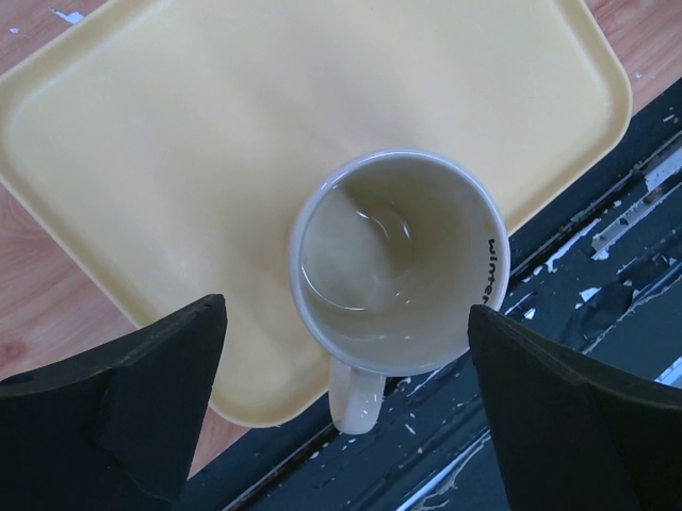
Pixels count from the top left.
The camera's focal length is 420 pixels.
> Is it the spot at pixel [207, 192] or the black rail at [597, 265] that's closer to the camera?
the spot at pixel [207, 192]
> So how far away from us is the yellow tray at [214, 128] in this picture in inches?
Maybe 8.7 in.
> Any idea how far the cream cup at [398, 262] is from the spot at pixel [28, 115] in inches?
Around 8.0 in, point to point.
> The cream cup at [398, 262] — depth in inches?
Roughly 9.4 in from the viewpoint.
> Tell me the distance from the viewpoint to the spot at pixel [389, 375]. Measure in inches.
The spot at pixel [389, 375] sits about 5.8 in away.
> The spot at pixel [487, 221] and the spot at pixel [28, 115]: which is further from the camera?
The spot at pixel [28, 115], by depth.
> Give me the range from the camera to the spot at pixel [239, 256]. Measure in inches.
Somewhere near 8.9 in.
